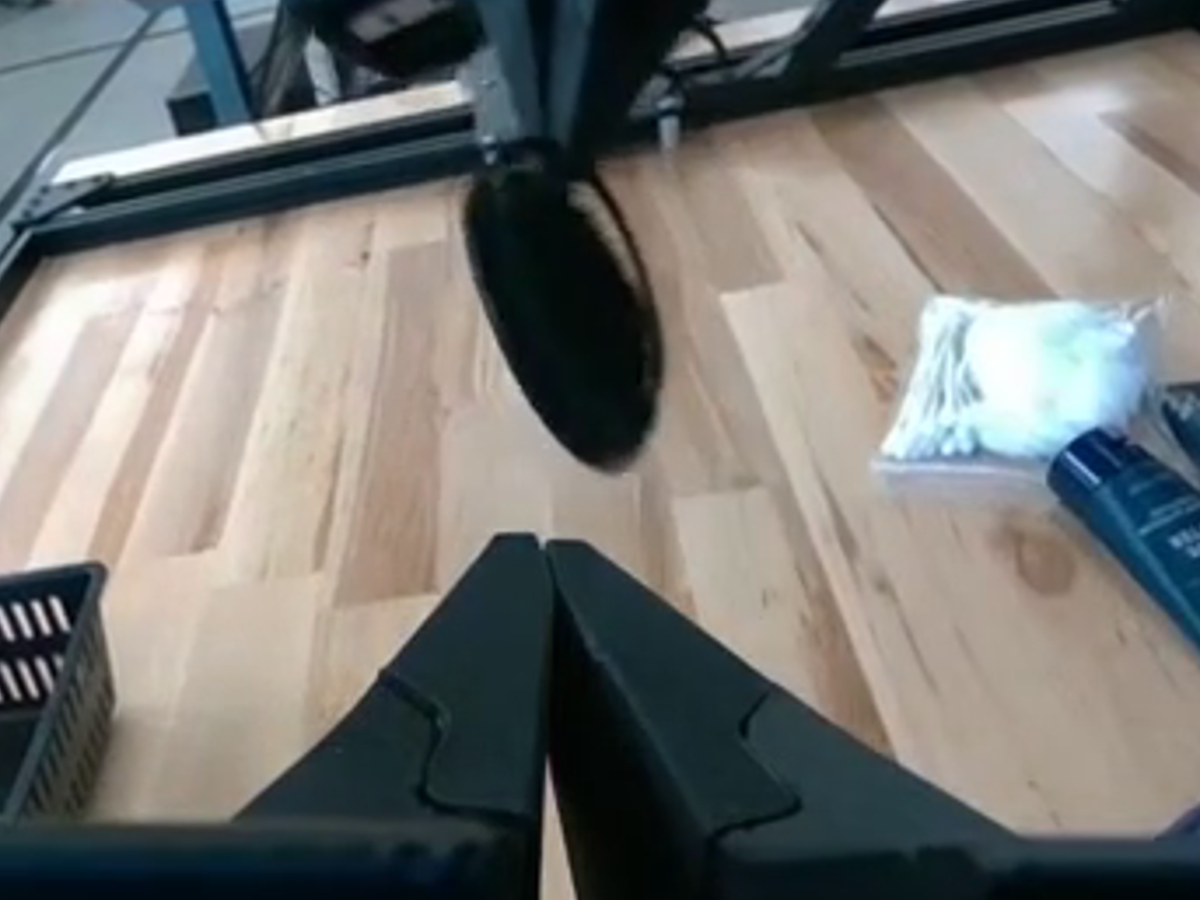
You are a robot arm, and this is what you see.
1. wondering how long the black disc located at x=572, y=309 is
70 millimeters or so.
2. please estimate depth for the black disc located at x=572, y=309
Looks like 241 millimeters.
